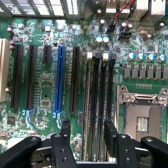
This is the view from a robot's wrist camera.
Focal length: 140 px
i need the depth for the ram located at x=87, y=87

7.5 in

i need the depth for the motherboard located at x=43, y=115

7.5 in

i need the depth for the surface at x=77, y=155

7.3 in

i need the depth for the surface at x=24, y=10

7.1 in

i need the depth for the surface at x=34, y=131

7.4 in

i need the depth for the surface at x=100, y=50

7.7 in

